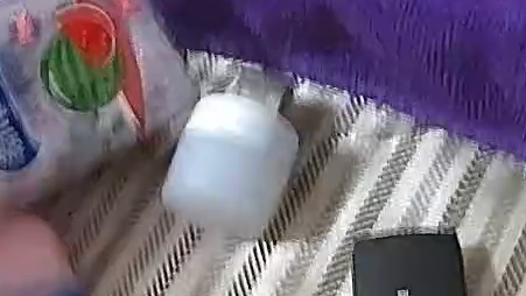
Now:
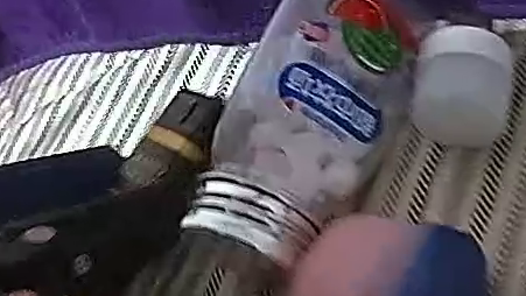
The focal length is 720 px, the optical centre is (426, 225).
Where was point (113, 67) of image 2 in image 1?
out of view
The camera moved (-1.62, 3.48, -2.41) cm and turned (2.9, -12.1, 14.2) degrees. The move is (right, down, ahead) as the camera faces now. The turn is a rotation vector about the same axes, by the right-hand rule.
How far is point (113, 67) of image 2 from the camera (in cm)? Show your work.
Match in image 1: out of view, so can't triangulate
Depth ≈ 24.1 cm
